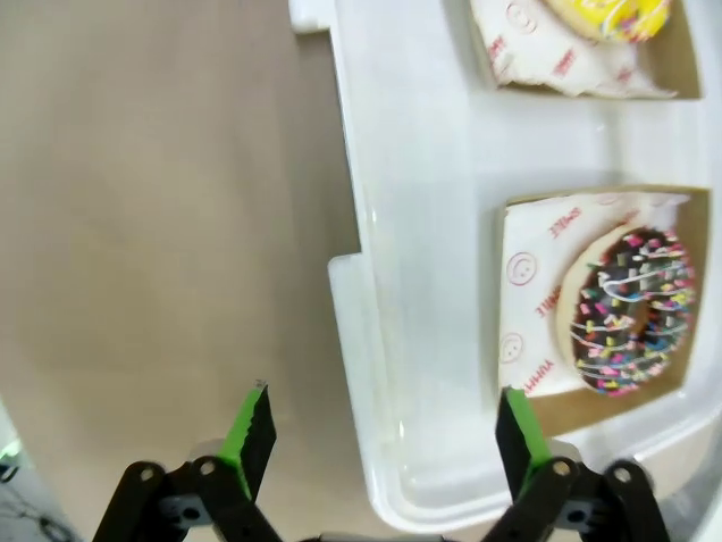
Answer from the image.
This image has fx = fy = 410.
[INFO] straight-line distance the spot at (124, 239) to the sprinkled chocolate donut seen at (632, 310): 261 mm
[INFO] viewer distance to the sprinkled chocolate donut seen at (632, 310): 176 mm
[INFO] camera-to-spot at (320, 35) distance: 171 mm
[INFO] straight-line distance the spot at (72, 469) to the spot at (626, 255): 374 mm
